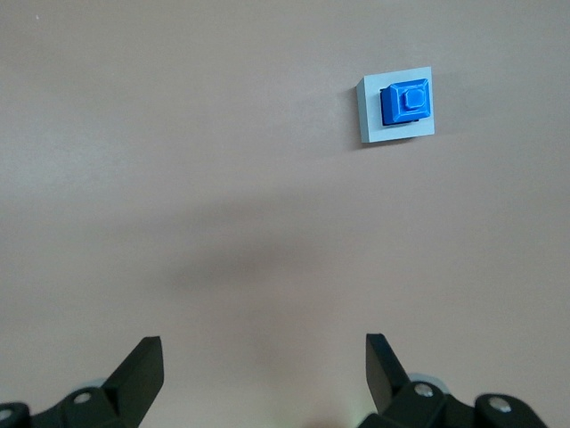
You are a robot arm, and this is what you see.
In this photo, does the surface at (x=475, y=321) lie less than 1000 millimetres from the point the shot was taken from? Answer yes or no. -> Yes.
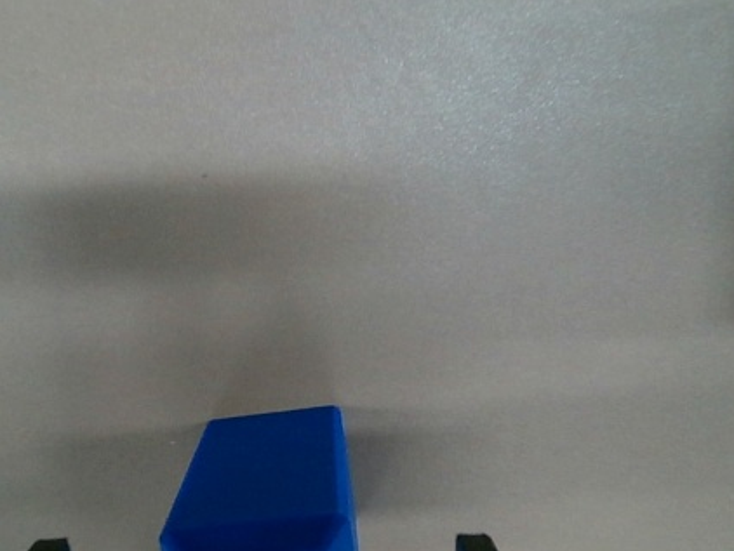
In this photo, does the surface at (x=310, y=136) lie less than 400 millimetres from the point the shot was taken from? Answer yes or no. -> Yes.
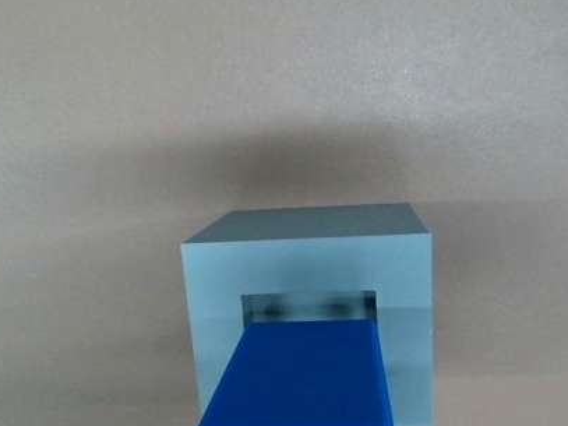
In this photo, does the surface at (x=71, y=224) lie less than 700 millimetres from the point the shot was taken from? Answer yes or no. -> Yes.
